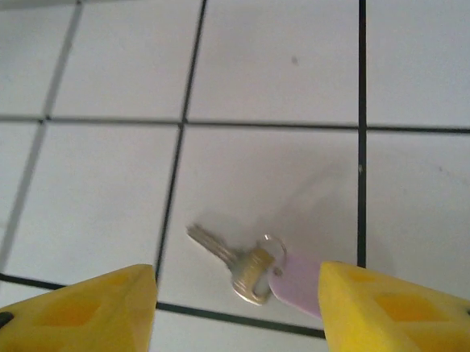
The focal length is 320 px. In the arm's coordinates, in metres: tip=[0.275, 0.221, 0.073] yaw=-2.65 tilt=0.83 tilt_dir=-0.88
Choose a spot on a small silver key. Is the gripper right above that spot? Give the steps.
Small silver key: at (231, 260)
Going straight down, the gripper lands at: (264, 278)
Gap right in the image ≈ -0.016 m
Gap up in the image ≈ 0.008 m
Image right, in the arm's axes = (cos(yaw), sin(yaw)) = (cos(-2.65), sin(-2.65)) = (-0.882, -0.472)
Image up, in the arm's axes = (-sin(yaw), cos(yaw)) = (0.472, -0.882)
Move = gap right · image right + gap up · image up = -0.016 · (-0.882, -0.472) + 0.008 · (0.472, -0.882) = (0.018, 0.000) m
Target = tip + move = (0.275, 0.221) + (0.018, 0.000) = (0.293, 0.221) m
Length of the move = √(0.018² + 0.000²) = 0.018 m
Lined up (within 0.02 m)? 0.018 < 0.02, so yes
